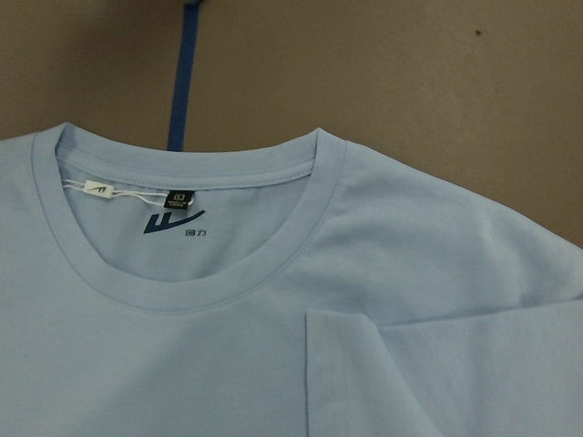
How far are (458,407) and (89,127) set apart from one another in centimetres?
27.3

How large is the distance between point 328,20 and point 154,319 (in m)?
0.216

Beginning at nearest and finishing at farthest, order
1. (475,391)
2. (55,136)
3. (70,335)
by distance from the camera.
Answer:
(475,391) → (70,335) → (55,136)

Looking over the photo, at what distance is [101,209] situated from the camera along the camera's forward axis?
0.258 metres

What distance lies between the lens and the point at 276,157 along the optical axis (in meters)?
0.258

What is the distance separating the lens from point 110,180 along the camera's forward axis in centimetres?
26.2

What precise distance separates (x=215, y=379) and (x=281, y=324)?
47 millimetres

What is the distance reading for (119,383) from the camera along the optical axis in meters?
0.234

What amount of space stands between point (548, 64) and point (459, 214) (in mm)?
112

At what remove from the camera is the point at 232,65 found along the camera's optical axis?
0.273 metres

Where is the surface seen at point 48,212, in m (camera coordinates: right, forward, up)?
(-0.151, 0.260, 0.003)

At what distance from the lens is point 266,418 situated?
225 millimetres

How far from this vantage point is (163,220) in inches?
10.02

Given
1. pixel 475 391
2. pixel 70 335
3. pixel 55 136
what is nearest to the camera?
pixel 475 391

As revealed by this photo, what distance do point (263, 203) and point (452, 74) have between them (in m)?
0.142

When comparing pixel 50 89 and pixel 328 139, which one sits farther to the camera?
pixel 50 89

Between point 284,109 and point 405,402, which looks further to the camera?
point 284,109

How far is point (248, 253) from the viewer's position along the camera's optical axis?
9.70 inches

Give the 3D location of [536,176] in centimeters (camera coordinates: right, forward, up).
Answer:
(14.1, 24.3, 2.4)

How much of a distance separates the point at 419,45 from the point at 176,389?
0.826 feet

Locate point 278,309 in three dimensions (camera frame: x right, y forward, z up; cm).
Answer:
(-0.8, 23.7, -5.2)

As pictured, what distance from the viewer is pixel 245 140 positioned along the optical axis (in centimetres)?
26.2
